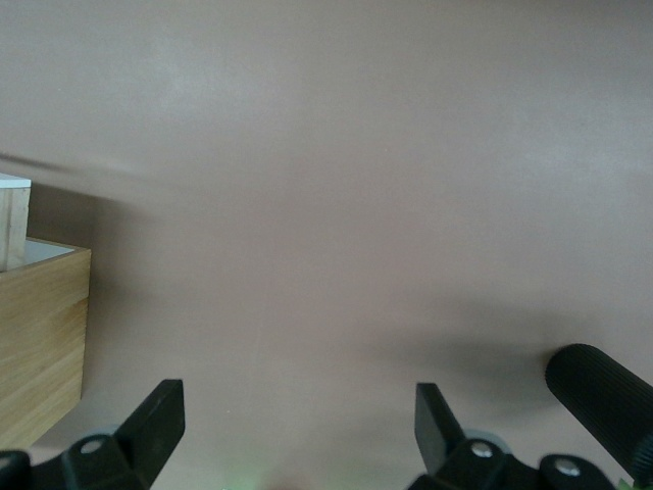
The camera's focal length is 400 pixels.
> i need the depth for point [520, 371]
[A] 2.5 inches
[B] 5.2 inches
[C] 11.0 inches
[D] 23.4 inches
[D] 23.4 inches
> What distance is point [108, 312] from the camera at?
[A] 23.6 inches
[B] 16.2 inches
[A] 23.6 inches
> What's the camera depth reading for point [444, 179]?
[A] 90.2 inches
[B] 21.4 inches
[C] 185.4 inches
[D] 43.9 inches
[B] 21.4 inches
